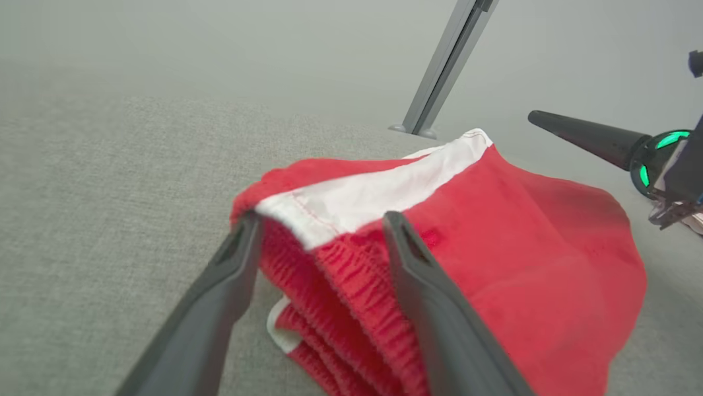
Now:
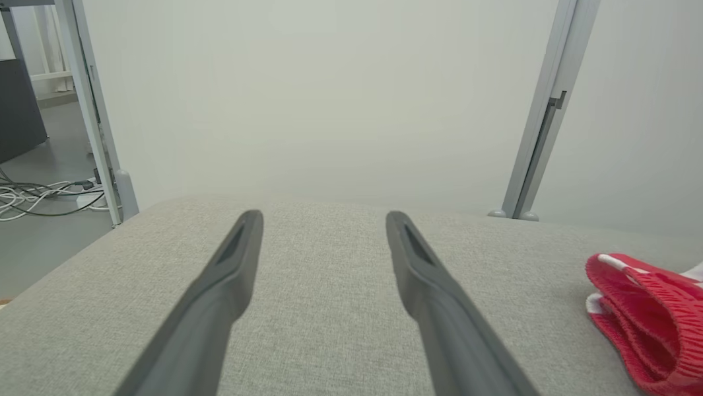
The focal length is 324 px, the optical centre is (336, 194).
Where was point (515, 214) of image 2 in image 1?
[415, 130]
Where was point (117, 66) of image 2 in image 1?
out of view
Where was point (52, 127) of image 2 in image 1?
out of view
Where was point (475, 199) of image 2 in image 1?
[376, 110]
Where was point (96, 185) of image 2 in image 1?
out of view
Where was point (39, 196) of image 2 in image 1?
out of view
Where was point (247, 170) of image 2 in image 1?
[71, 28]
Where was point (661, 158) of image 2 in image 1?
[561, 89]
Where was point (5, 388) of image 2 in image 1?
out of view
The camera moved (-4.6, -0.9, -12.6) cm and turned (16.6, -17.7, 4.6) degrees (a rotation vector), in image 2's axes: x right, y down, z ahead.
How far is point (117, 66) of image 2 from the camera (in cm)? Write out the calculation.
Same point in image 1: out of view, so can't triangulate
Depth ≈ 76.0 cm
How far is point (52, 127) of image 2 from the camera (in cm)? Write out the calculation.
Same point in image 1: out of view, so can't triangulate
Depth ≈ 211.7 cm
